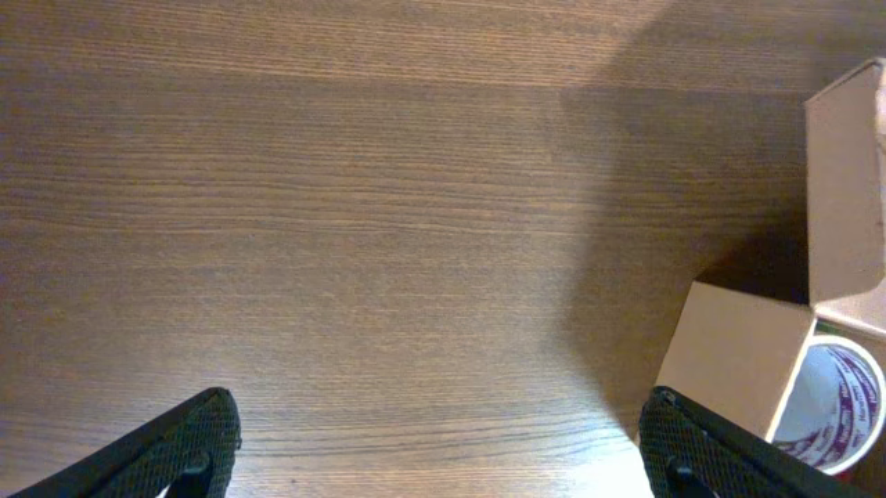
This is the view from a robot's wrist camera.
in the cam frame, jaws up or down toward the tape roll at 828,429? down
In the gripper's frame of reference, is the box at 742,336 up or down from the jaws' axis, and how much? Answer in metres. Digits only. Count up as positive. -0.095
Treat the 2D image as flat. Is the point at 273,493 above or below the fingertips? below
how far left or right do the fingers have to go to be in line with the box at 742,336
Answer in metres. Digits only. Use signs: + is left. -0.182
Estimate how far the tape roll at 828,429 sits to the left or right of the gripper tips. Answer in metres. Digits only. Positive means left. -0.259
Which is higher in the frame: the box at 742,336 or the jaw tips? the box at 742,336
